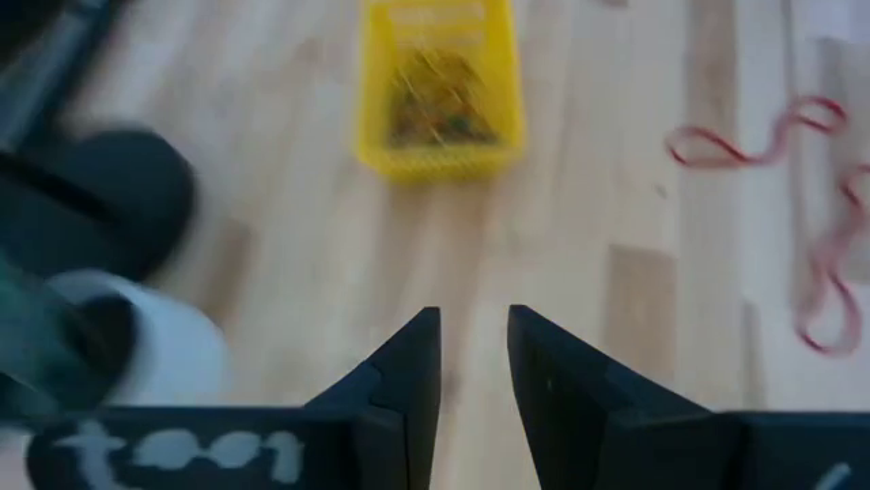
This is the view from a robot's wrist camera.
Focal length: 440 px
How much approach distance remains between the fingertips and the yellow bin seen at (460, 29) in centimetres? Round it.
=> 31 cm
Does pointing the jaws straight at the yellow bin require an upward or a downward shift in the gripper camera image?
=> up
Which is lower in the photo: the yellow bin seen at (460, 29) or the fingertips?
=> the fingertips
